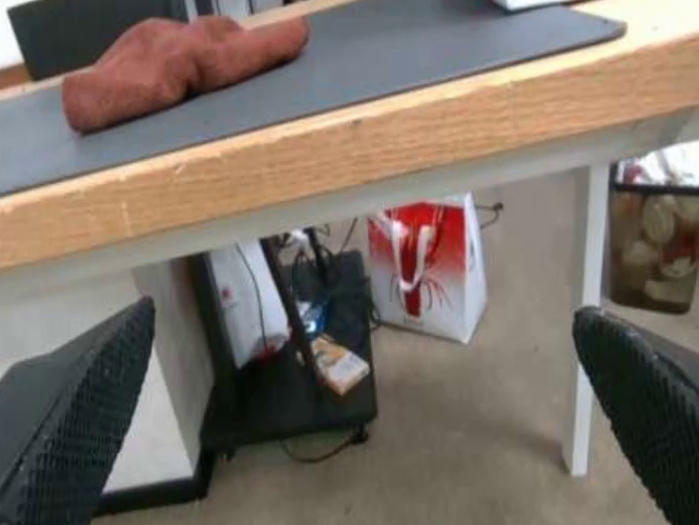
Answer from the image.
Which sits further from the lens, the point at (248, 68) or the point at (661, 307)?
point at (661, 307)
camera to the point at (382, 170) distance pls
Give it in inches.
8.4
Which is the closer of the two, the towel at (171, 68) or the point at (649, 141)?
point at (649, 141)
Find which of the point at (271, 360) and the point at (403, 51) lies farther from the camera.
point at (271, 360)
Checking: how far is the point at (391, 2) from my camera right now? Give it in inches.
19.0
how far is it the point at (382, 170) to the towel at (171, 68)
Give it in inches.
6.0
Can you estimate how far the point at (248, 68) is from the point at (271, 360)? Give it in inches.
40.2
